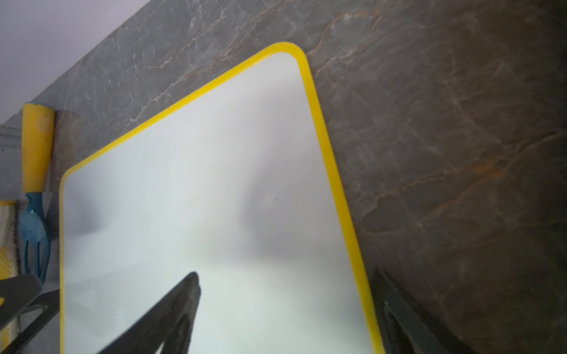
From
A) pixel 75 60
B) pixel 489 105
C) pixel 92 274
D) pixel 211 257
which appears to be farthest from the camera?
pixel 75 60

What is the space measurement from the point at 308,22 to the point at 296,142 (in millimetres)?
70

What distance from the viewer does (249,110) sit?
0.13m

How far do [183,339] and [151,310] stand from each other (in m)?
0.03

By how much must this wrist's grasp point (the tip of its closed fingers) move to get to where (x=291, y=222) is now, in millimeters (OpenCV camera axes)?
(4, -24, 18)

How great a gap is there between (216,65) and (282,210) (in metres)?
0.11

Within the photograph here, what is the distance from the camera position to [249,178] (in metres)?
0.12

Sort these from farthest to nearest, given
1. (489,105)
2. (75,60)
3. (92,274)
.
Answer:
(75,60) → (92,274) → (489,105)

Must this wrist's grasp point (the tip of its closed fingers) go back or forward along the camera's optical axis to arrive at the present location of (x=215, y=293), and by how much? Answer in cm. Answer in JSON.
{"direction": "forward", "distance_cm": 3.4}

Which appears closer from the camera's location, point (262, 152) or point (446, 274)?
point (446, 274)

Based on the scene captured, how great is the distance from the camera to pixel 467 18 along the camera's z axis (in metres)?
0.09

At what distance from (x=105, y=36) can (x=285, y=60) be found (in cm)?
23.2

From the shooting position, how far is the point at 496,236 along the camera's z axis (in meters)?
0.08

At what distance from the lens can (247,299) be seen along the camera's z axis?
12.0 cm

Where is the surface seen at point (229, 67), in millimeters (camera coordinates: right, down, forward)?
(-40, -70, 142)

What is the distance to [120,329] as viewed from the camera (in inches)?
6.37

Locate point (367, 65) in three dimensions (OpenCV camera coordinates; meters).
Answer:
(0.044, -0.053, 0.106)

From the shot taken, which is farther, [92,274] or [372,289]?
[92,274]

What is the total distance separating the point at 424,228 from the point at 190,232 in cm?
14.0

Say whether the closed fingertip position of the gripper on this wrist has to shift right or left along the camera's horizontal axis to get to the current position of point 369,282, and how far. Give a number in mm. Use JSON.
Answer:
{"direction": "right", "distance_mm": 41}

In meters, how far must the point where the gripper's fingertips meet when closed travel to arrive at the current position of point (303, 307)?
0.02

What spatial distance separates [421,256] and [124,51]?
0.957ft

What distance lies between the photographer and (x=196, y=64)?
0.16m

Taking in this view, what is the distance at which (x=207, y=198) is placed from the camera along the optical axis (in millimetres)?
137

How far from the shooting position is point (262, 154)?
0.12 m

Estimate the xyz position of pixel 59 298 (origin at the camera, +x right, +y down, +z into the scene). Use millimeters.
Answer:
(-232, 122, 204)

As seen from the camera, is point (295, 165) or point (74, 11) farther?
point (74, 11)
